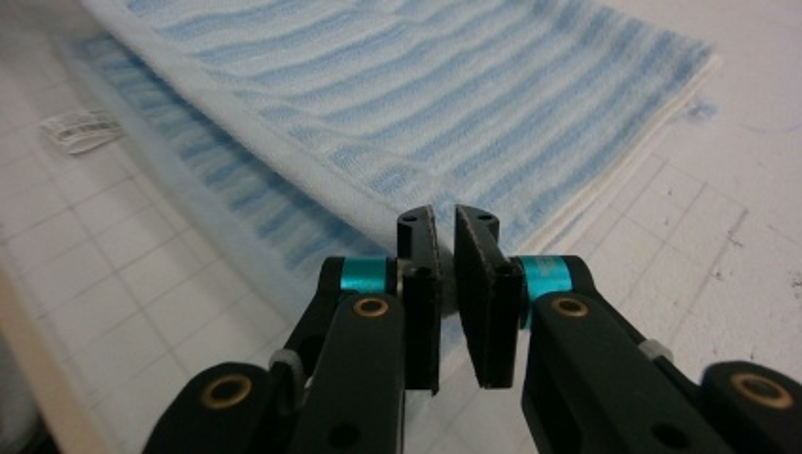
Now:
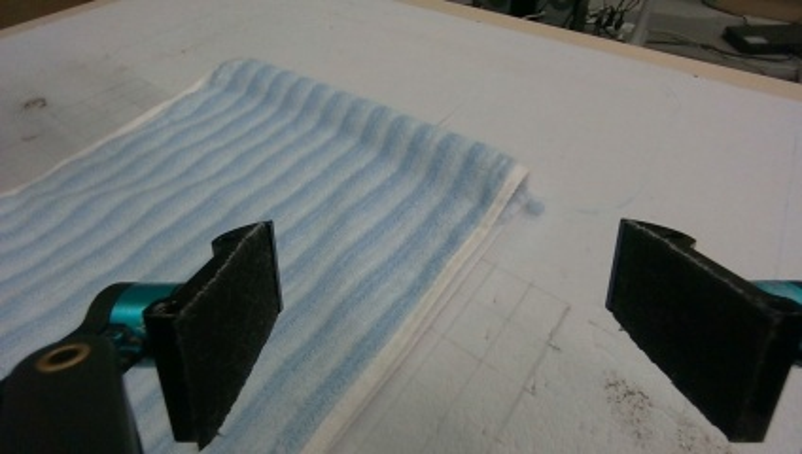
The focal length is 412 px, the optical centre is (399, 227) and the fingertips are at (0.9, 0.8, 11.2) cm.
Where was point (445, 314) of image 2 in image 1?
[623, 196]
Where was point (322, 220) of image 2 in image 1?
[512, 75]
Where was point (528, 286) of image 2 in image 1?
[703, 185]
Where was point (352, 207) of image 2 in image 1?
[541, 68]
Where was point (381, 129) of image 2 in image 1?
[557, 3]
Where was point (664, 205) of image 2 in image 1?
out of view
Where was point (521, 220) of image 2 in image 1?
[687, 125]
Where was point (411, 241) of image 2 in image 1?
[605, 104]
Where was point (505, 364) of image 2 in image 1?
[689, 249]
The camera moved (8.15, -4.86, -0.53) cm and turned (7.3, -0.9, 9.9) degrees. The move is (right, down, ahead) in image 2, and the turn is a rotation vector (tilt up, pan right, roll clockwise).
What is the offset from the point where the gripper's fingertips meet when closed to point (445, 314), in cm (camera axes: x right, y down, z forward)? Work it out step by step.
In image 1: (623, 196)
Lens distortion: small
Corrected for the turn = (623, 196) rotated by (-7.3, 0.9, -9.9) degrees = (626, 210)
Shift in x = 626 - 445 = 181 px
Pixels from centre = 626 - 399 = 227 px
Depth = (focal length × move right - pixels from centre × move ahead) / shift = (412 × 8.15 - 227 × (-0.53)) / 181 = (3357.8 - (-120.31)) / 181 = 3478.11 / 181 = 19.2 cm
Right of the camera = (x - centre x) × depth / focal length = (445 - 399) × 19.2 / 412 = 2.1 cm
Down from the camera = (y - centre y) × depth / focal length = (314 - 227) × 19.2 / 412 = 4.1 cm
Offset = (right, down, depth) - fingertips = (2.1, 4.1, 19.2) - (0.9, 0.8, 11.2) = (1.2, 3.3, 8.0) cm
Between the fingers? no
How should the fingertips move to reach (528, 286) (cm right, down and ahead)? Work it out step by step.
In image 1: (703, 185)
Lens distortion: small
Corrected for the turn = (703, 185) rotated by (-7.3, 0.9, -9.9) degrees = (702, 185)
Shift in x = 702 - 528 = 174 px
Pixels from centre = 702 - 399 = 303 px
Depth = (focal length × move right - pixels from centre × move ahead) / shift = (412 × 8.15 - 303 × (-0.53)) / 174 = (3357.8 - (-160.59)) / 174 = 3518.39 / 174 = 20.2 cm
Right of the camera = (x - centre x) × depth / focal length = (528 - 399) × 20.2 / 412 = 6.3 cm
Down from the camera = (y - centre y) × depth / focal length = (286 - 227) × 20.2 / 412 = 2.9 cm
Offset = (right, down, depth) - fingertips = (6.3, 2.9, 20.2) - (0.9, 0.8, 11.2) = (5.4, 2.1, 9.0) cm
Between the fingers? no
